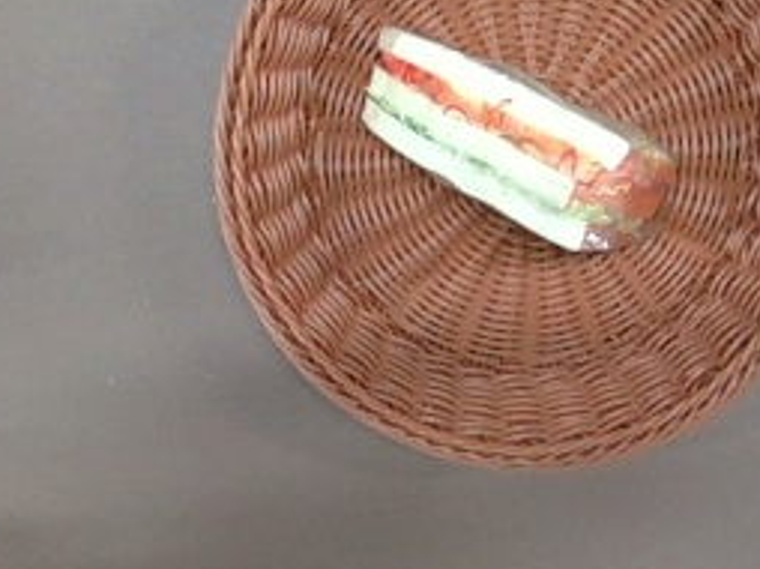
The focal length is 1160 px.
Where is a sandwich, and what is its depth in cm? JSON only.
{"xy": [513, 145], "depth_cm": 47.7}
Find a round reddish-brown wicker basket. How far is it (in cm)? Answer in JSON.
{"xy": [336, 318], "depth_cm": 57.5}
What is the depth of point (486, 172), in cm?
48.7
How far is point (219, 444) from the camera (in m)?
0.628
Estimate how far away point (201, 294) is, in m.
0.604
